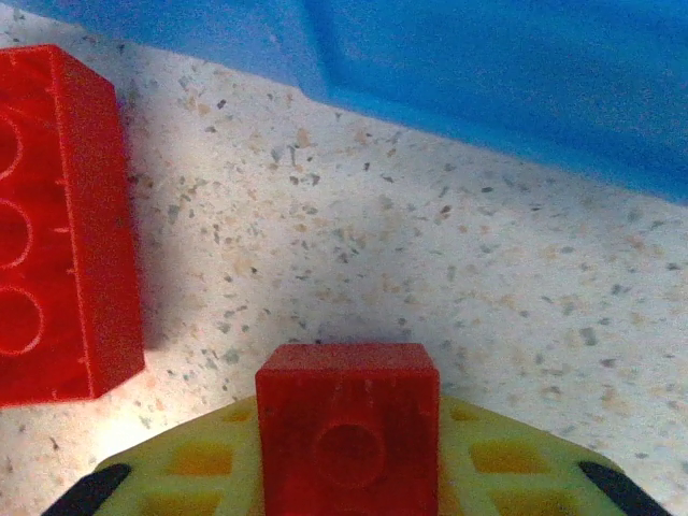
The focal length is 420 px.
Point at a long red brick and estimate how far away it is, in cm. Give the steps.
Location: (59, 226)
Edges: (72, 57), (72, 400)
Apparent size = 400 - 57 = 343 px
Physical size ~ 6.3 cm
Depth = focal length * physical size / apparent size = 420 * 6.3 / 343 = 7.7 cm
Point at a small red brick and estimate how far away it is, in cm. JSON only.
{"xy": [346, 425], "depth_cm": 6.8}
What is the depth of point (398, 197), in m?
0.096
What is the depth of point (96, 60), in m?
0.095
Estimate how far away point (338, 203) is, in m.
0.096
